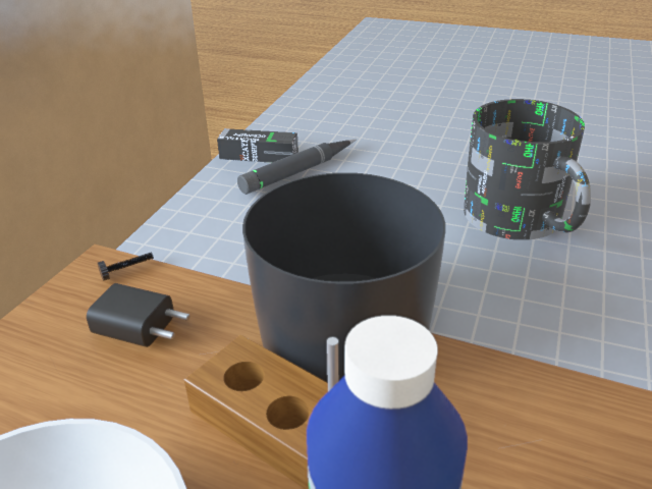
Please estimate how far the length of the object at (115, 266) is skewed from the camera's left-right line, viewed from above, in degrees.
30
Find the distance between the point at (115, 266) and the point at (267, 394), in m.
0.190
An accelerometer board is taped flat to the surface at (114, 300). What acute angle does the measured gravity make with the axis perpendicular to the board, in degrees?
0
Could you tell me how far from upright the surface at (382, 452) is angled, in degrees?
30
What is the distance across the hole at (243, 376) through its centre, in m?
0.023
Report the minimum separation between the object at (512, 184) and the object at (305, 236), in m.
0.100
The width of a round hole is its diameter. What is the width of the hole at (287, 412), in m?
0.023
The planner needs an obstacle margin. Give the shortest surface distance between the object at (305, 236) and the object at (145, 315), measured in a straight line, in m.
0.046
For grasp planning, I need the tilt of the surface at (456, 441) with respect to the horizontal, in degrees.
60
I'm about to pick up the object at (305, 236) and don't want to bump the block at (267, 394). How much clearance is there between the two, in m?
0.008
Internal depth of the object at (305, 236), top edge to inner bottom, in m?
0.080
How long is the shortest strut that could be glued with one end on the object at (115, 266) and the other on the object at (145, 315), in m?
0.028
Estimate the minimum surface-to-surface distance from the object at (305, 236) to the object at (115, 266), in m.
0.104
